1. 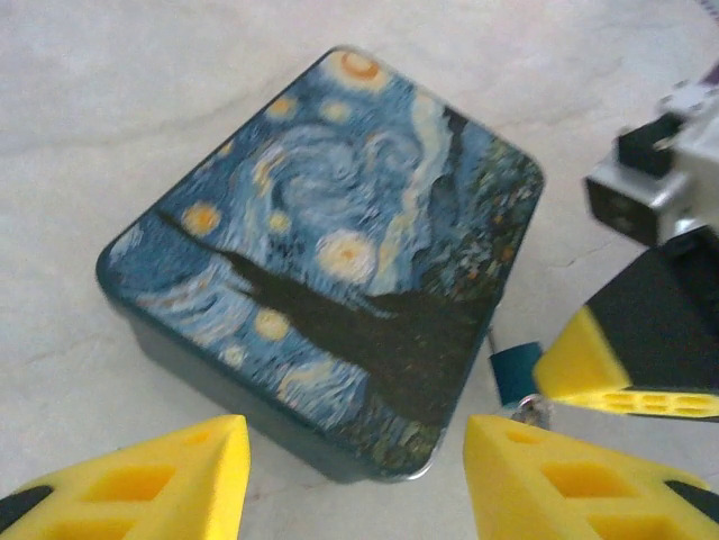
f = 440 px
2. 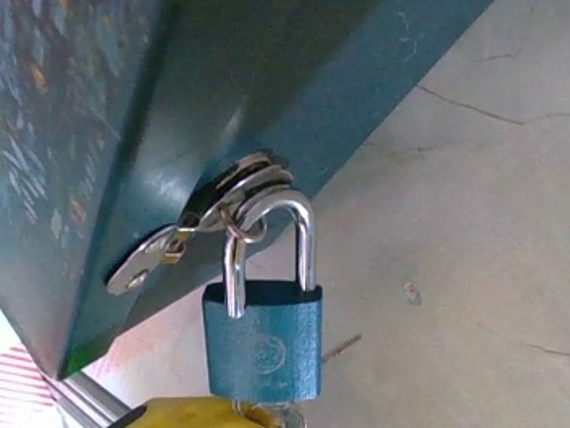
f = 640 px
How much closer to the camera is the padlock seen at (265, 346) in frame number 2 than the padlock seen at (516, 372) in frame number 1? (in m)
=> 0.069 m.
